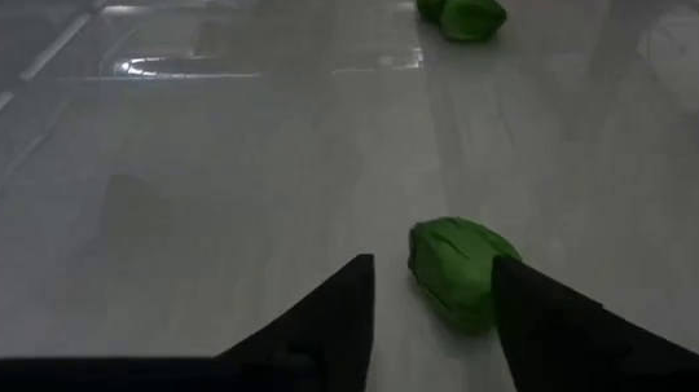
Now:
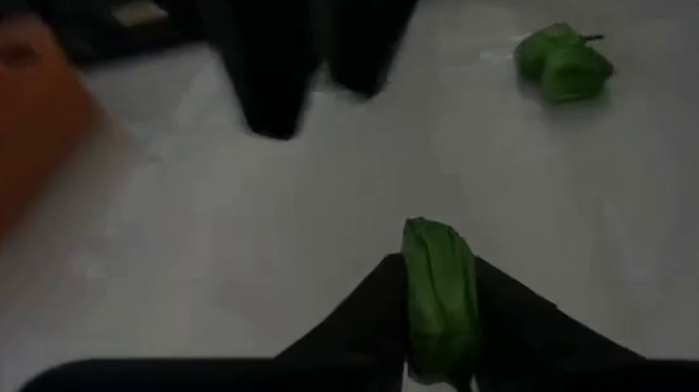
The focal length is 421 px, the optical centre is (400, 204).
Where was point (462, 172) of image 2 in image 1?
[355, 90]
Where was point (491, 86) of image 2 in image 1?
[391, 24]
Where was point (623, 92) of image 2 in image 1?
[510, 46]
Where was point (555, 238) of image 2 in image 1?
[441, 151]
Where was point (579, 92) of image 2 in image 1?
[473, 34]
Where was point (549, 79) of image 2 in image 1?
[447, 19]
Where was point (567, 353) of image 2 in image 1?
on the gripper
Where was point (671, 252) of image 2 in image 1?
[542, 168]
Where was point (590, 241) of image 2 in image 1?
[473, 155]
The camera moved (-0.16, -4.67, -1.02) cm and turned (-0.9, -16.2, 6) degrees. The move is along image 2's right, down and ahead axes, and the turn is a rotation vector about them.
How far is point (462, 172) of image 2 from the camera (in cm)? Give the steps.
In image 1: (355, 90)
Lens distortion: small
With the camera's turn undone = (355, 90) rotated by (0.9, 16.2, -6) degrees = (463, 81)
Shift in y = 81 - 172 = -91 px
Pixels from centre = 81 - 204 = -123 px
Depth = (focal length · move down - pixels from centre · move ahead) / shift = (421 · (-4.67) - (-123) · (-1.02)) / (-91) = (-1966.07 - 125.46) / (-91) = -2091.53 / (-91) = 23.0 cm
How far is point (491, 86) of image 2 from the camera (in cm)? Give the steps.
In image 1: (391, 24)
Lens distortion: small
With the camera's turn undone = (391, 24) rotated by (0.9, 16.2, -6) degrees = (492, 6)
Shift in y = 6 - 86 = -80 px
Pixels from centre = 6 - 204 = -198 px
Depth = (focal length · move down - pixels from centre · move ahead) / shift = (421 · (-4.67) - (-198) · (-1.02)) / (-80) = (-1966.07 - 201.96) / (-80) = -2168.03 / (-80) = 27.1 cm
